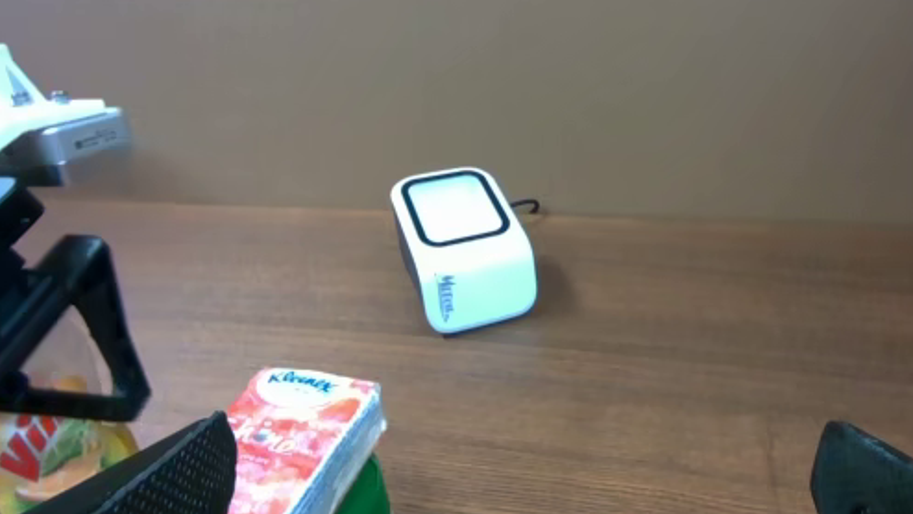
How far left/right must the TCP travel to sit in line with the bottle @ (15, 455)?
left by 19.7 centimetres

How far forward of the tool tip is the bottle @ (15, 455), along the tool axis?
about 9.9 centimetres

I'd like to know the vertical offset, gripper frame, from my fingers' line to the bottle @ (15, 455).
down by 10.3 centimetres

